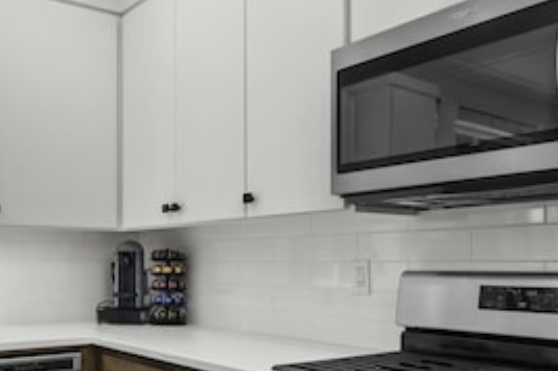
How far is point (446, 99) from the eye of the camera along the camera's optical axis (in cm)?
173

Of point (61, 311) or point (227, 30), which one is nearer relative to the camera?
point (227, 30)

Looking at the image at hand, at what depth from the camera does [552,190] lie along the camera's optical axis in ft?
5.59

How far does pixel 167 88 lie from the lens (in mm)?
2729

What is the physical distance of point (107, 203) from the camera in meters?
2.92

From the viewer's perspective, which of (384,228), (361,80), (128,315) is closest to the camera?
(361,80)

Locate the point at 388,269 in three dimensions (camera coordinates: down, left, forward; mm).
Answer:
(284, -344, 2268)

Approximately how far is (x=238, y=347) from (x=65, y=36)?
62.5 inches

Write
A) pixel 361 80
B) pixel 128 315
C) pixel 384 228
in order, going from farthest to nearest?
pixel 128 315 > pixel 384 228 > pixel 361 80

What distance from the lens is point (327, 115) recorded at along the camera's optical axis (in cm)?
209

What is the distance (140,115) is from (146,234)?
70cm

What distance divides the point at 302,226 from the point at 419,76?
93cm

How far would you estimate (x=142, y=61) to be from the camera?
2880mm

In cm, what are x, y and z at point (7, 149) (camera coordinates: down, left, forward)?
(-16, 115, 264)

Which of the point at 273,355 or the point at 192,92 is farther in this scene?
the point at 192,92

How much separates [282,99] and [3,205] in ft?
4.13

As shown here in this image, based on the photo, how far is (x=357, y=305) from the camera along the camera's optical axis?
234 centimetres

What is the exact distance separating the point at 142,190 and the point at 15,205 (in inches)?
21.8

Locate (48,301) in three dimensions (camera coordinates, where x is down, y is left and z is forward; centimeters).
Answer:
(55, 111, 300)

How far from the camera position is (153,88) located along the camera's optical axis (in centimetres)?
281

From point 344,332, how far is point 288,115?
0.78 metres

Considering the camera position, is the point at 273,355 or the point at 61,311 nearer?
the point at 273,355

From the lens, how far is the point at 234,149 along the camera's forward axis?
7.83 feet
